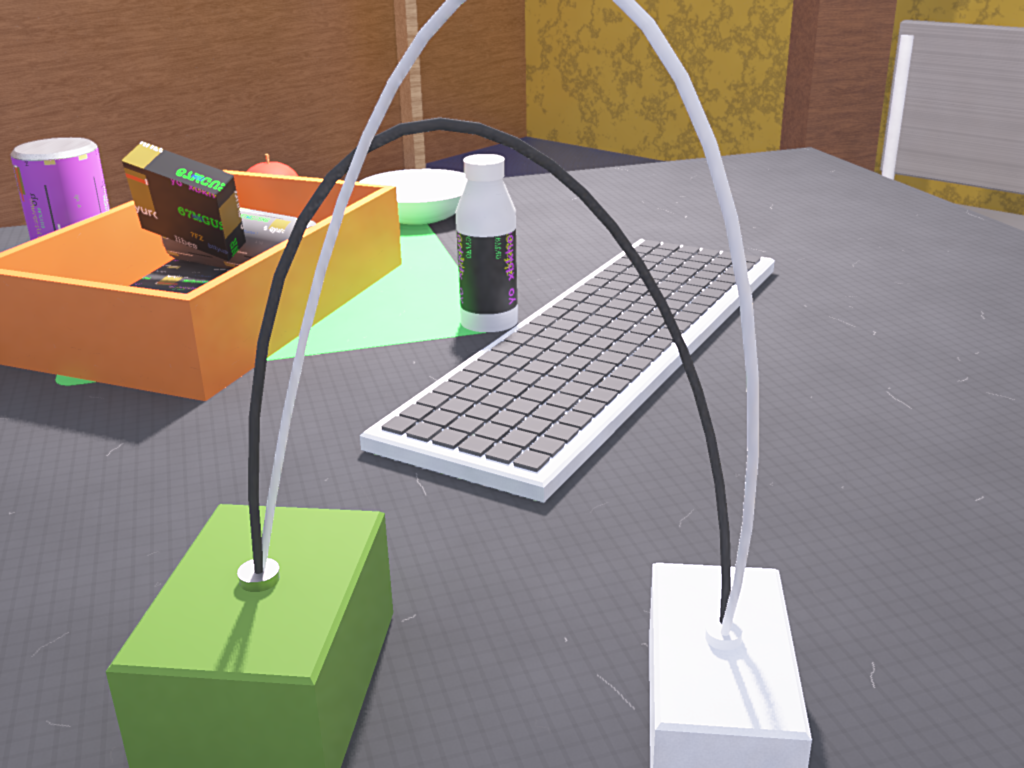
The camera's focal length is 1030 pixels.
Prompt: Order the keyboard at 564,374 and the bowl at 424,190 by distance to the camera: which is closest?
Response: The keyboard.

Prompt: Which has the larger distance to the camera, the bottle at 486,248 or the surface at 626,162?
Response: The surface at 626,162.

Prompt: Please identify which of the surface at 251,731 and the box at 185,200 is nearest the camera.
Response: The surface at 251,731.

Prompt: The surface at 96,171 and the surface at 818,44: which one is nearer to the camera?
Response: The surface at 96,171.

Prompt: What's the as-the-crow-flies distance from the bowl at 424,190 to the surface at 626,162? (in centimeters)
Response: 364.5 centimeters.

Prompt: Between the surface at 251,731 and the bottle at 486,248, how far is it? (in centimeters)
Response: 46.8 centimeters.

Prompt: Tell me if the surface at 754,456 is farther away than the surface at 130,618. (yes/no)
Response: No.

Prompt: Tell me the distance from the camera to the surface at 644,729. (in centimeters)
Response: 43.3 centimeters.

